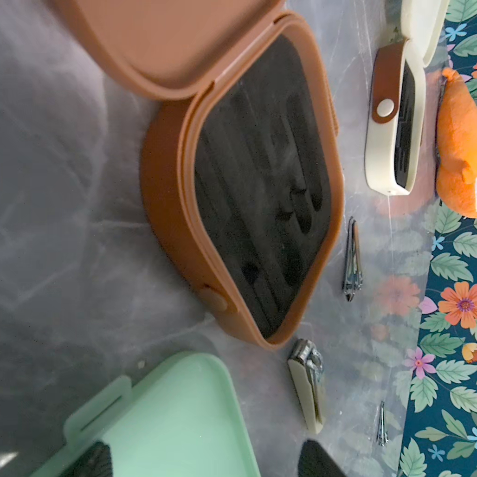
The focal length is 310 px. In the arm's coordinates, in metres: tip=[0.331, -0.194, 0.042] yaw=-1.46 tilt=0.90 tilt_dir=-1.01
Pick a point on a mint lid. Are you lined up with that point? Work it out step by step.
Mint lid: pixel (180, 433)
Going straight down, the gripper lands at: (153, 421)
Error right in the image ≈ 0.013 m
Error up in the image ≈ -0.010 m
Image right, in the arm's axes = (cos(yaw), sin(yaw)) = (cos(-1.46), sin(-1.46)) = (0.111, -0.994)
Image up, in the arm's axes = (-sin(yaw), cos(yaw)) = (0.994, 0.111)
Move = error right × image right + error up × image up = 0.013 × (0.111, -0.994) + (-0.010) × (0.994, 0.111) = (-0.008, -0.014) m
Target = tip + move = (0.331, -0.194) + (-0.008, -0.014) = (0.323, -0.208) m
Length of the move = √((-0.008)² + (-0.014)²) = 0.016 m
Lined up (within 0.02 m)? 0.016 < 0.02, so yes
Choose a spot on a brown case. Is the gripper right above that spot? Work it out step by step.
Brown case: pixel (164, 193)
Going straight down, the gripper lands at: (153, 421)
Error right in the image ≈ -0.005 m, ignoring height (the point only appears right of the landing spot because of the viewpoint)
Error up in the image ≈ 0.074 m
Image right, in the arm's axes = (cos(yaw), sin(yaw)) = (cos(-1.46), sin(-1.46)) = (0.111, -0.994)
Image up, in the arm's axes = (-sin(yaw), cos(yaw)) = (0.994, 0.111)
Move = error right × image right + error up × image up = -0.005 × (0.111, -0.994) + 0.074 × (0.994, 0.111) = (0.073, 0.013) m
Target = tip + move = (0.331, -0.194) + (0.073, 0.013) = (0.404, -0.181) m
Length of the move = √(0.073² + 0.013²) = 0.074 m
Lined up (within 0.02 m)? 0.074 ≥ 0.02, so no
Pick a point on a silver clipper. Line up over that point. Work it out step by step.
Silver clipper: pixel (352, 261)
Going straight down, the gripper lands at: (153, 421)
Error right in the image ≈ 0.200 m
Error up in the image ≈ 0.045 m
Image right, in the arm's axes = (cos(yaw), sin(yaw)) = (cos(-1.46), sin(-1.46)) = (0.111, -0.994)
Image up, in the arm's axes = (-sin(yaw), cos(yaw)) = (0.994, 0.111)
Move = error right × image right + error up × image up = 0.200 × (0.111, -0.994) + 0.045 × (0.994, 0.111) = (0.067, -0.194) m
Target = tip + move = (0.331, -0.194) + (0.067, -0.194) = (0.398, -0.388) m
Length of the move = √(0.067² + (-0.194)²) = 0.205 m
Lined up already (within 0.02 m)? 0.205 ≥ 0.02, so no
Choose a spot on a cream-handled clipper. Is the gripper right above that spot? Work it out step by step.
Cream-handled clipper: pixel (308, 390)
Going straight down, the gripper lands at: (153, 421)
Error right in the image ≈ 0.121 m
Error up in the image ≈ -0.031 m, ignoring height (the point only appears above the landing spot because of the viewpoint)
Image right, in the arm's axes = (cos(yaw), sin(yaw)) = (cos(-1.46), sin(-1.46)) = (0.111, -0.994)
Image up, in the arm's axes = (-sin(yaw), cos(yaw)) = (0.994, 0.111)
Move = error right × image right + error up × image up = 0.121 × (0.111, -0.994) + (-0.031) × (0.994, 0.111) = (-0.017, -0.124) m
Target = tip + move = (0.331, -0.194) + (-0.017, -0.124) = (0.314, -0.318) m
Length of the move = √((-0.017)² + (-0.124)²) = 0.125 m
Lined up (within 0.02 m)? 0.125 ≥ 0.02, so no
